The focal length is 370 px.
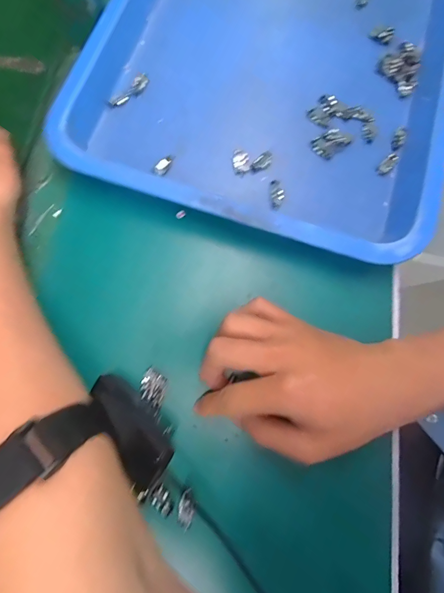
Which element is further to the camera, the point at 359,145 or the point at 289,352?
the point at 359,145

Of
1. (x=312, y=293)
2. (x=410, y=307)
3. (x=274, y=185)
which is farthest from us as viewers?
(x=410, y=307)

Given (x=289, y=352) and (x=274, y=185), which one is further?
(x=274, y=185)

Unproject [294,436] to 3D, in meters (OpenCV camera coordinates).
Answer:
(0.048, 0.090, 0.263)

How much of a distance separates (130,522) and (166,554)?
11.5cm

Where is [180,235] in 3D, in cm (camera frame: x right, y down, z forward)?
(-4.1, -6.4, 35.9)

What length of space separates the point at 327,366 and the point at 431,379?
0.268 feet

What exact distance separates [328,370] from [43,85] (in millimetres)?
382

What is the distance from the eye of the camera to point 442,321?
3.732 feet

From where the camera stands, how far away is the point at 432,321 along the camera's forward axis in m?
1.146

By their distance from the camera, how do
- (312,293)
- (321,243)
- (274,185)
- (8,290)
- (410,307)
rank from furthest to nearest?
(410,307) → (312,293) → (274,185) → (321,243) → (8,290)

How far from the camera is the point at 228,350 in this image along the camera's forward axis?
26.4 centimetres

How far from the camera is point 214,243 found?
0.365 metres

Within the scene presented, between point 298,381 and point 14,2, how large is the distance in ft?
1.496

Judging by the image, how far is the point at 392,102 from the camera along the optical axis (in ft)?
1.169

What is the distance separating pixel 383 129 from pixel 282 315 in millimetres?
214

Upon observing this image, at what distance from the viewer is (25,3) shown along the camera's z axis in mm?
336

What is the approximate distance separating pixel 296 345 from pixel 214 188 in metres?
0.160

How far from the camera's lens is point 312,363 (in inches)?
10.10

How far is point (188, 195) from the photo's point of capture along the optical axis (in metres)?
0.292

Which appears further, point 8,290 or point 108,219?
point 108,219

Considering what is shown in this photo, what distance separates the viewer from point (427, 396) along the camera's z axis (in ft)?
0.912

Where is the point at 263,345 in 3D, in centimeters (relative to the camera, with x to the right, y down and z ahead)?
(2.8, 3.1, 26.1)
